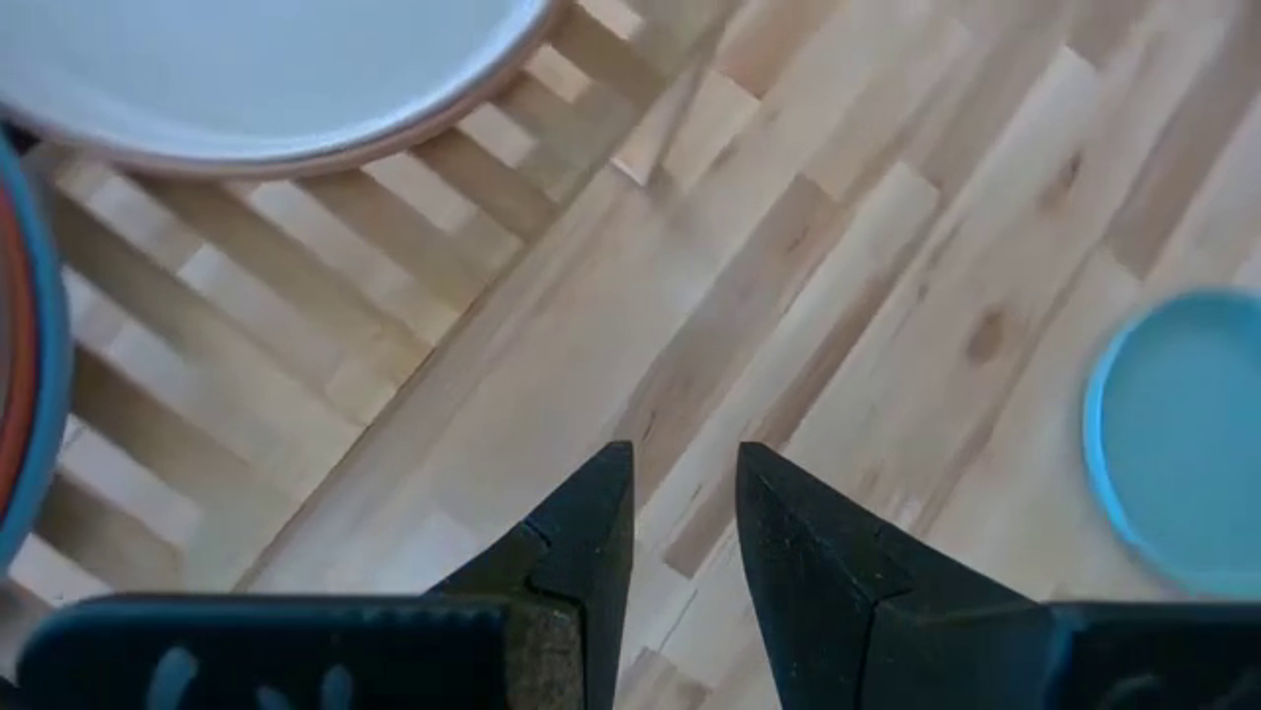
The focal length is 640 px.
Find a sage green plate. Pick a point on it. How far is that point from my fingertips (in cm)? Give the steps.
Where the fingertips would meet: at (693, 472), depth ≈ 11.0 cm
Sage green plate: at (1183, 464), depth ≈ 39.6 cm
Ahead = object depth - fingertip depth = 39.6 - 11.0 = 28.6 cm
Right of the fingertips ≈ 33.4 cm
Down from the fingertips ≈ 4.6 cm
Total distance = √(ahead² + right² + down²) = √(28.6² + 33.4² + 4.6²) = 44.2 cm
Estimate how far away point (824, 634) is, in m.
0.071
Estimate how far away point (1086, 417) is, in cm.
38.0
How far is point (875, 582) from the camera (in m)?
0.062
